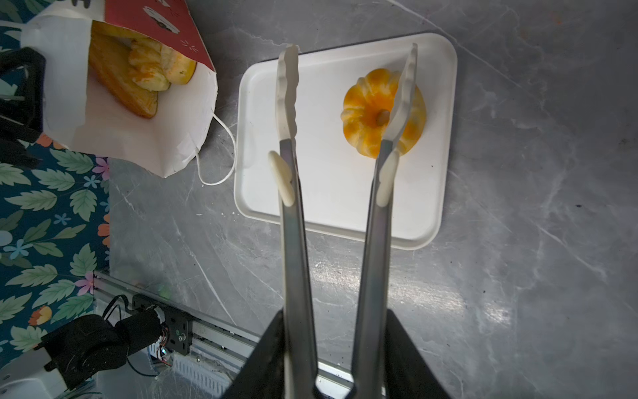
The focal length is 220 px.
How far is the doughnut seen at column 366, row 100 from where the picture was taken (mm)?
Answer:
roughly 238 mm
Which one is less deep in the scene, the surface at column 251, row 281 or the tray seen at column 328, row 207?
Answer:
the tray seen at column 328, row 207
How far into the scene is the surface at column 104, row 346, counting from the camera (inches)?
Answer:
roughly 14.0 in
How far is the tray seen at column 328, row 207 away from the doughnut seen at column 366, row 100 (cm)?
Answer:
roughly 13.5 cm
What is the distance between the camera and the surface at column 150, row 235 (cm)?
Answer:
roughly 49.6 cm
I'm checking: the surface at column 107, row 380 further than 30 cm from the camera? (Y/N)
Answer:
Y
